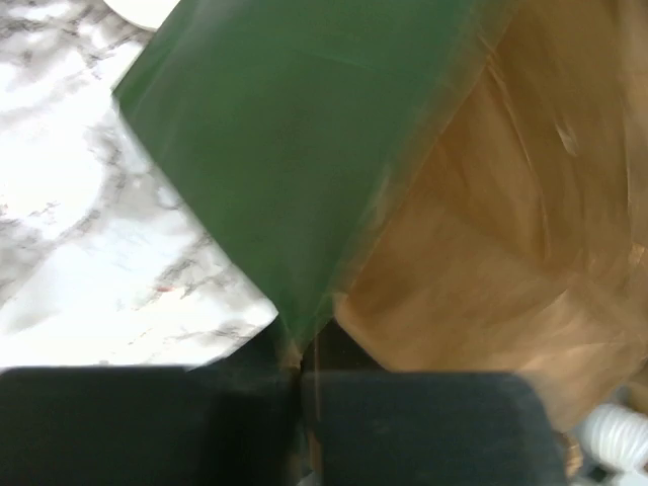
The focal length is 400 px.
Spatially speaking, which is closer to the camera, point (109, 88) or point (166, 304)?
point (109, 88)

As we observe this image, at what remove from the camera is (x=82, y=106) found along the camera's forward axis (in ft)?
0.972

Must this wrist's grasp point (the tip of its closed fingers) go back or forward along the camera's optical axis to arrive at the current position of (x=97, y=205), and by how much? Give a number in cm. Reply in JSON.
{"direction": "forward", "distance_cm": 16.0}

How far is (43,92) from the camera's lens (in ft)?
0.934

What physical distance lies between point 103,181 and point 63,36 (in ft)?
0.346

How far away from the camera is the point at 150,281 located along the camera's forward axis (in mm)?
334

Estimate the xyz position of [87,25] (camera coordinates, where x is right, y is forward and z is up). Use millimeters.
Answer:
(-177, 291, 165)

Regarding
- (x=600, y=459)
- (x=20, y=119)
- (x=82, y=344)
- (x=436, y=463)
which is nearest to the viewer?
(x=436, y=463)

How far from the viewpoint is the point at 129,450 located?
30mm

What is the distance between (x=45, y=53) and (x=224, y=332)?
0.258m

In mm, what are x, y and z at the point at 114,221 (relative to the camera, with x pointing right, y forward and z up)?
(-170, 316, 21)

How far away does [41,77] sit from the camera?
0.928 ft

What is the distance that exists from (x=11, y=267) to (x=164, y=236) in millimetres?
109

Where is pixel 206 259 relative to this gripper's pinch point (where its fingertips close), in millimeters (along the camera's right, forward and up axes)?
(-101, 203, 8)

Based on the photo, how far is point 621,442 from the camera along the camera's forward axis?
636 mm

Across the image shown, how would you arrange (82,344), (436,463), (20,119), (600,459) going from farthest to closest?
(600,459), (82,344), (20,119), (436,463)

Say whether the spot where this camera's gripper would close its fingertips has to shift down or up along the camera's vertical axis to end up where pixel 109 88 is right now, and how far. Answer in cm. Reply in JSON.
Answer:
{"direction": "up", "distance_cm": 14.2}

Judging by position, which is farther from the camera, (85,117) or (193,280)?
(193,280)

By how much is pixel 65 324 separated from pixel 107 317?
0.030 metres

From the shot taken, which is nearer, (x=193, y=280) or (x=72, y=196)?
(x=72, y=196)

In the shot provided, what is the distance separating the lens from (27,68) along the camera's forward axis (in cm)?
27.9

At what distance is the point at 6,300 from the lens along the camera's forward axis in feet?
0.957

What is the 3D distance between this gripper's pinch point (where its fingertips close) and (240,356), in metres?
0.065

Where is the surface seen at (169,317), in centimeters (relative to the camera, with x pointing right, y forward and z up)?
(-13.7, 34.5, -6.1)

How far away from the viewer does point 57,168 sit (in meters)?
0.294

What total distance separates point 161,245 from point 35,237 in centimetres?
8.8
